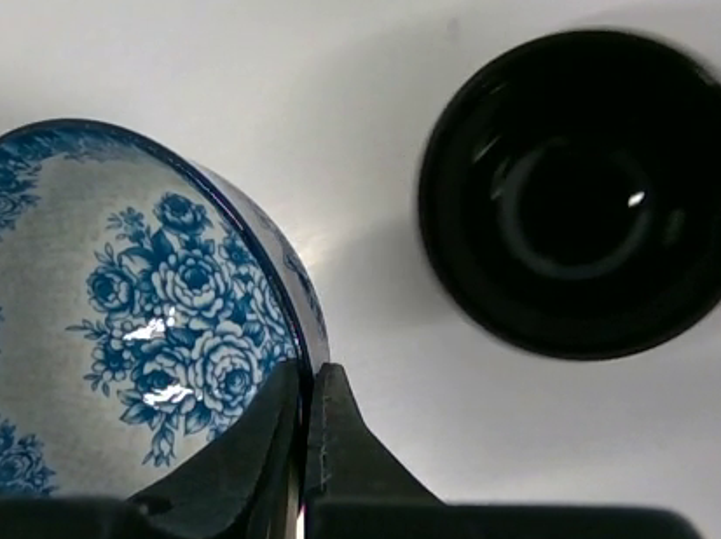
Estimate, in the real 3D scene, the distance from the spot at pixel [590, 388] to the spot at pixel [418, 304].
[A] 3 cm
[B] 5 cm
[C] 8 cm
C
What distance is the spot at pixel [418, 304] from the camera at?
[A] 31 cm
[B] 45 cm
A
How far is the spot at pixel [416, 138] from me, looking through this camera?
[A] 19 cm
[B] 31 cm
B
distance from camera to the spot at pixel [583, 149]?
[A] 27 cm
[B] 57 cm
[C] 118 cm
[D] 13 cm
A
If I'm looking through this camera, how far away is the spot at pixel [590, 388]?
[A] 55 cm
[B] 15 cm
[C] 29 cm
C
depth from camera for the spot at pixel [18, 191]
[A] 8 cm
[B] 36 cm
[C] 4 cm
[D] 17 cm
D
